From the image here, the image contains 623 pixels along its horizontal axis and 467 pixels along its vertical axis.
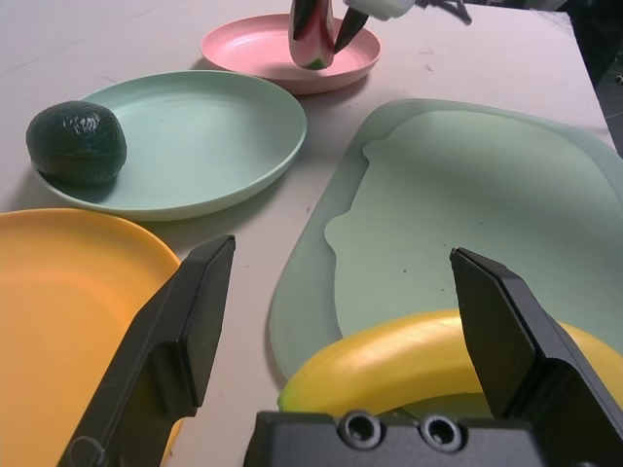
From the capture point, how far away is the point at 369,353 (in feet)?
0.497

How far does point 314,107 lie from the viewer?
365 millimetres

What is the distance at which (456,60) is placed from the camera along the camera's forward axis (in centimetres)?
45.2

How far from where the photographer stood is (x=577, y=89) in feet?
1.325

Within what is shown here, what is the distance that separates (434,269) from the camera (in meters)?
0.227

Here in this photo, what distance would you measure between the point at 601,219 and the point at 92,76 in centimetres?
48.1

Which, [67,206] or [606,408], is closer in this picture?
[606,408]

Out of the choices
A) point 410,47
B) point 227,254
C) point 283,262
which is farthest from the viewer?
point 410,47

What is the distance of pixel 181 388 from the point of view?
0.282 ft

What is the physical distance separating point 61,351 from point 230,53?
37.1cm

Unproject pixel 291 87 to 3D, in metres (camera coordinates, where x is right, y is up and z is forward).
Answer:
(-0.018, 0.140, 0.361)

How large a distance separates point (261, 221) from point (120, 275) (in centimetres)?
9.0

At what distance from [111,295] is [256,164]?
13.7 centimetres

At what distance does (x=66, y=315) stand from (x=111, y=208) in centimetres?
6.4

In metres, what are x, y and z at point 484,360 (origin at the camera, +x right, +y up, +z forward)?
(0.046, -0.033, 0.101)

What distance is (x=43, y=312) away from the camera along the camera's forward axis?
200 mm

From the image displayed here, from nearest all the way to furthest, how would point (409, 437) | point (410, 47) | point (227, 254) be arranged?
point (409, 437) < point (227, 254) < point (410, 47)

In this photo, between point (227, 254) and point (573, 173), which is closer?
point (227, 254)

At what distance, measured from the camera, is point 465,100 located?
1.251 feet

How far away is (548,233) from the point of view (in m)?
0.250

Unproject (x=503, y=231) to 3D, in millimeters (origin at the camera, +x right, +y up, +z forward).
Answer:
(127, 3, 251)

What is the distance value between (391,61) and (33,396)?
0.446 meters
